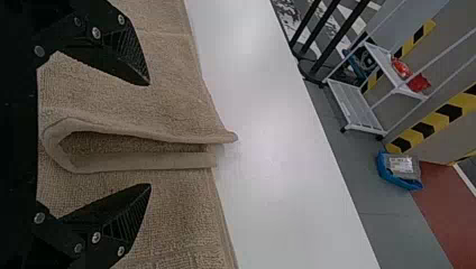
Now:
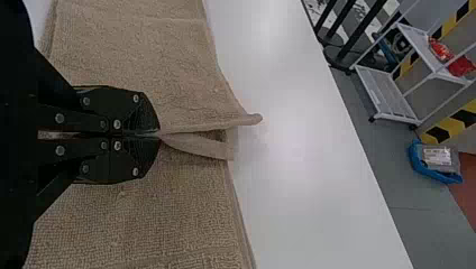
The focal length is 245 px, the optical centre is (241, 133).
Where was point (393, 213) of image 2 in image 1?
[363, 219]
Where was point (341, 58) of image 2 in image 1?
[315, 72]
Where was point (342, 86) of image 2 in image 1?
[316, 99]
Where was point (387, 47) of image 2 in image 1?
[356, 63]
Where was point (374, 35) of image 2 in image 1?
[344, 51]
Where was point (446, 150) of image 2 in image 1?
[408, 159]
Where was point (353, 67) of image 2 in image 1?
[325, 81]
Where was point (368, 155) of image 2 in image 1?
[340, 164]
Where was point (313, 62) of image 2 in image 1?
[289, 75]
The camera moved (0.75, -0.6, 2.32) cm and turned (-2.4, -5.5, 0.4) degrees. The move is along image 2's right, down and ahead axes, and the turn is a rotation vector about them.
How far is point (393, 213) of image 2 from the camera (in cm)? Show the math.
In image 1: (363, 219)
Lens distortion: small
Without the rotation = (363, 219) rotated by (2.4, 5.5, -0.4) degrees = (393, 211)
Disparity in y = 211 − 213 = -2 px, too small to triangulate
Depth ≈ 133.3 cm
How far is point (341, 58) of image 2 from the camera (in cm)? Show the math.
In image 1: (315, 72)
Lens distortion: small
Without the rotation = (315, 72) rotated by (2.4, 5.5, -0.4) degrees = (342, 58)
Disparity in x = 342 − 341 = 1 px, too small to triangulate
Depth ≈ 210.2 cm
